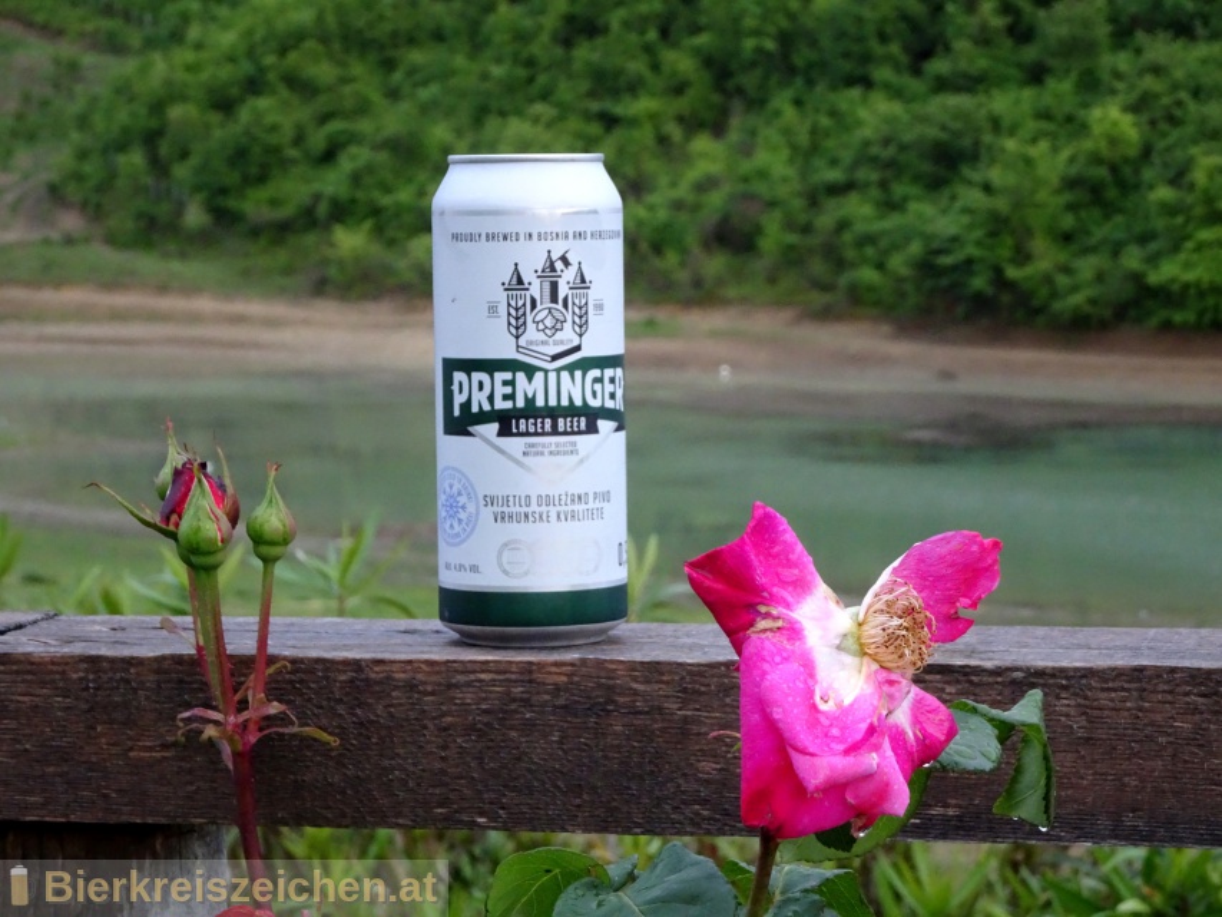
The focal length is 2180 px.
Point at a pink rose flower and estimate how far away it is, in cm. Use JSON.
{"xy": [835, 669], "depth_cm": 55.2}
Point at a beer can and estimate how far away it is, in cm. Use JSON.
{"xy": [532, 399], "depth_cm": 75.8}
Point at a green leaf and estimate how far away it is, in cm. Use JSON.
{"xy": [1027, 764], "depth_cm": 58.8}
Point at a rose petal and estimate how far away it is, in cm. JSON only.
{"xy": [757, 576], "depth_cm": 56.0}
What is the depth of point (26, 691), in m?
0.814
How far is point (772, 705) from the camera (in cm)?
53.8
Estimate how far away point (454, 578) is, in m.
0.787
